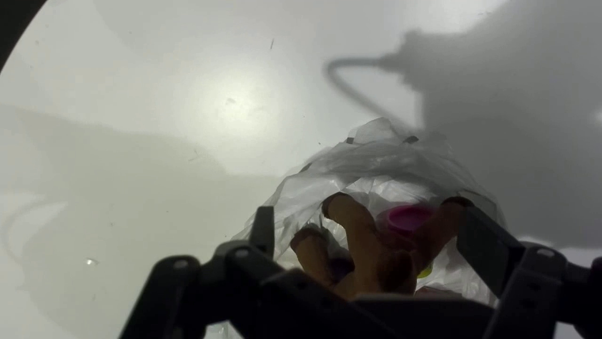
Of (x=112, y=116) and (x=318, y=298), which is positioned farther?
(x=112, y=116)

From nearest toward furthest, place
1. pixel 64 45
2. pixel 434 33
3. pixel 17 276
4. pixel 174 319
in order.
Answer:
pixel 174 319
pixel 434 33
pixel 64 45
pixel 17 276

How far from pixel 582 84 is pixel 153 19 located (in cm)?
39.7

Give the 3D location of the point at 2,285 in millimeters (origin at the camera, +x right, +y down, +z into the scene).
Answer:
(-351, 132, 403)

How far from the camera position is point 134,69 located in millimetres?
336

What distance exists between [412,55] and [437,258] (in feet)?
0.656

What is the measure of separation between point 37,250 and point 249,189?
255mm

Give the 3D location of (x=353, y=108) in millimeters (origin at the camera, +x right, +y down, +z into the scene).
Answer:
(49, -61, 329)

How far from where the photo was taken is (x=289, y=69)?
325mm

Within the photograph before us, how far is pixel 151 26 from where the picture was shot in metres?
0.325

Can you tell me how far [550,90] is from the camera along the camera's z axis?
0.313 metres

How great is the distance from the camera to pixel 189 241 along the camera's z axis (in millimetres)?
374

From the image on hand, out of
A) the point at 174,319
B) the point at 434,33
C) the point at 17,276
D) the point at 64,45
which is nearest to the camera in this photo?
the point at 174,319

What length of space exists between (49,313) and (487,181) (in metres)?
0.510

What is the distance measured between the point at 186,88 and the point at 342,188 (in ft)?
0.586

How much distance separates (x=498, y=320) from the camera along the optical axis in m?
0.077

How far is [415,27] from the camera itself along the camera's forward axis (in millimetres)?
309

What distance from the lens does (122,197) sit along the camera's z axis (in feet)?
1.202

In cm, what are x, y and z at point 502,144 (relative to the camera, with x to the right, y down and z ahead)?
(19.0, -2.6, 32.7)

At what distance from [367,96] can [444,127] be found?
0.259 feet

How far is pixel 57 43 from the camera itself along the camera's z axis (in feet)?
1.101

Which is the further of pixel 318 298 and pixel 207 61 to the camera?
pixel 207 61

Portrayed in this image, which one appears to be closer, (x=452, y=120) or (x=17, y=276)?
(x=452, y=120)
